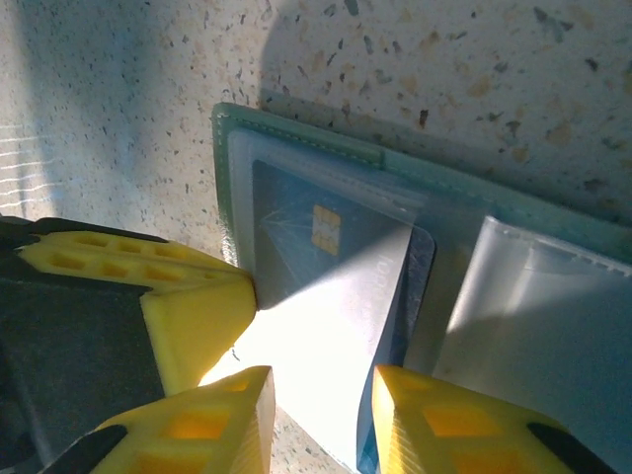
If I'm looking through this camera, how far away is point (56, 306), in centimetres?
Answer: 8.8
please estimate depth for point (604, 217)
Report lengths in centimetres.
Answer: 6.4
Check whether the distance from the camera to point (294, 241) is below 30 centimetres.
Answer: Yes.
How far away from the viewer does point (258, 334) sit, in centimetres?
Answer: 13.7
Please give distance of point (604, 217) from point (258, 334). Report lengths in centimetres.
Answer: 10.7
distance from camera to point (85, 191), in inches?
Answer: 9.3
